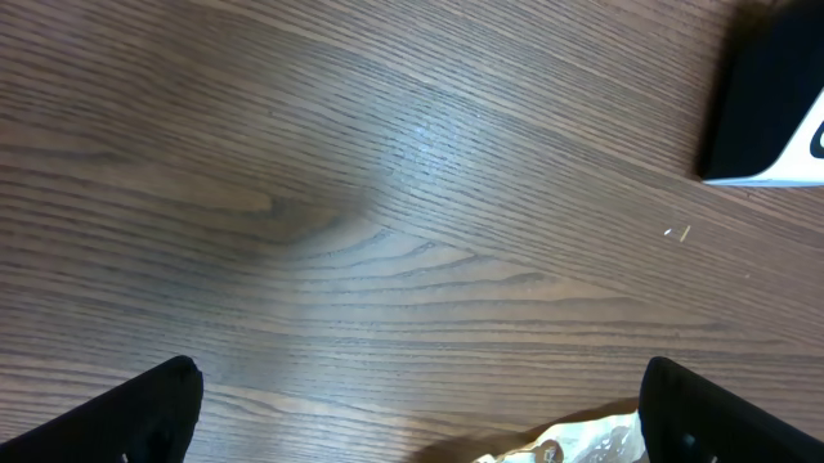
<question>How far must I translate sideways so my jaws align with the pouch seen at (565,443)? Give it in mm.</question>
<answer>right: 125 mm</answer>
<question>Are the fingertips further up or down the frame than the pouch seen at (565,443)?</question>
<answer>up</answer>
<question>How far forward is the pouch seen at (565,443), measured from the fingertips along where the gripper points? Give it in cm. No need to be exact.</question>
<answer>16 cm</answer>
